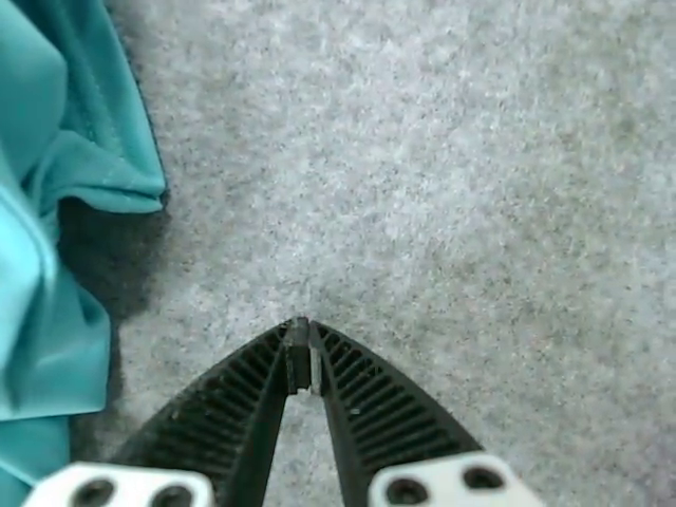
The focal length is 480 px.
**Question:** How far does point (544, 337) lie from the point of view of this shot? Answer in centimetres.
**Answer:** 13.8

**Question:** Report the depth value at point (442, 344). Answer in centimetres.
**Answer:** 13.7

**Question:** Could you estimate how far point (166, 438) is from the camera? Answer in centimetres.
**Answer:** 8.4

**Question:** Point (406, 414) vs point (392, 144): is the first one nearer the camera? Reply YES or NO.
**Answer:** YES.

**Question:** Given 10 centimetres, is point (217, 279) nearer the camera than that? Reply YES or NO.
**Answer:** NO.

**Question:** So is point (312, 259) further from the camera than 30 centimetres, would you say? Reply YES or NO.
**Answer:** NO.

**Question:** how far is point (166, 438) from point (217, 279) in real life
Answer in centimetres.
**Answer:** 5.7

